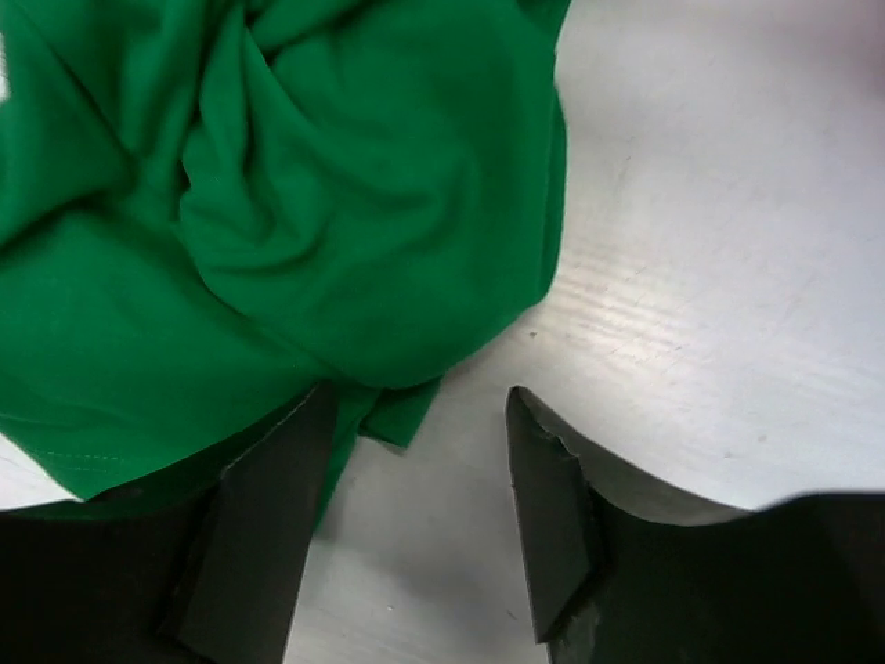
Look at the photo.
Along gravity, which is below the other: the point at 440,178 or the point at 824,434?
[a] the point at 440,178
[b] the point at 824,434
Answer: b
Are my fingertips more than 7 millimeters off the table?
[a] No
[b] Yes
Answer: b
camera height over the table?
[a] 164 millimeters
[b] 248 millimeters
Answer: a
